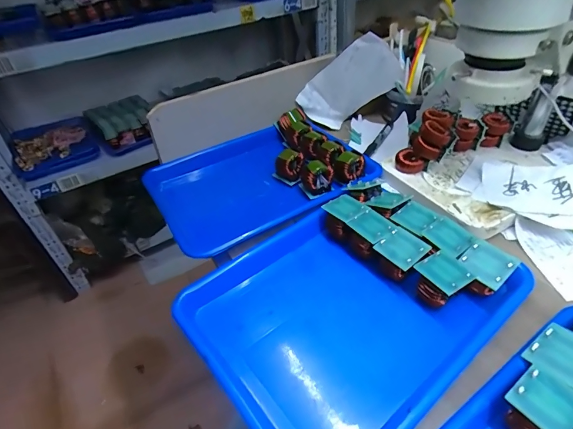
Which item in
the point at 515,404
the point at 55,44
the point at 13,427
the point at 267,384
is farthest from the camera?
the point at 13,427

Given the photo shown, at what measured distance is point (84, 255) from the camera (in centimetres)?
136.5

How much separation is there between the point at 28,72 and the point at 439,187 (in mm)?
1150

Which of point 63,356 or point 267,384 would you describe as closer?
point 267,384

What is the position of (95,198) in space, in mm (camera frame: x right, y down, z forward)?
(-801, -65, 1476)

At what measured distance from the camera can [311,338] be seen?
473 millimetres

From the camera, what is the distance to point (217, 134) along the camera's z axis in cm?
71.0

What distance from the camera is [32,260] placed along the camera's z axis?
138.9 centimetres

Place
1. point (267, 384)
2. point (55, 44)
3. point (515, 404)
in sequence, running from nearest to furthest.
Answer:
point (515, 404) → point (267, 384) → point (55, 44)

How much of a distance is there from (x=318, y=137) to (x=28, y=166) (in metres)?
1.086

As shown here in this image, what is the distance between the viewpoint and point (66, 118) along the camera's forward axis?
1329 mm

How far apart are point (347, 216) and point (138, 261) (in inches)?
49.75

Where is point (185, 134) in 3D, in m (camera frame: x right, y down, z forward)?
(-0.192, -0.152, 0.666)

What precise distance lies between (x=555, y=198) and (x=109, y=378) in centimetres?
143.8

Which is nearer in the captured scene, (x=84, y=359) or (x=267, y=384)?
(x=267, y=384)

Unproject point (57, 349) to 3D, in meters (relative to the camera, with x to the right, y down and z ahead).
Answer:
(-0.836, 0.496, 1.291)

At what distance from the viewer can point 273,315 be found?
459mm

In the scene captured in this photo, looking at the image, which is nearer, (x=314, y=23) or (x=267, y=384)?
(x=267, y=384)

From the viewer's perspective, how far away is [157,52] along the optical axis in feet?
3.710

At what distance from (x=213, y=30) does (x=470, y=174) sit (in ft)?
3.231

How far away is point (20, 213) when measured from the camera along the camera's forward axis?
3.738 ft

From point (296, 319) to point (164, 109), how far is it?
1.293ft

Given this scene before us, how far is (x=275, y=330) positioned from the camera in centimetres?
46.0
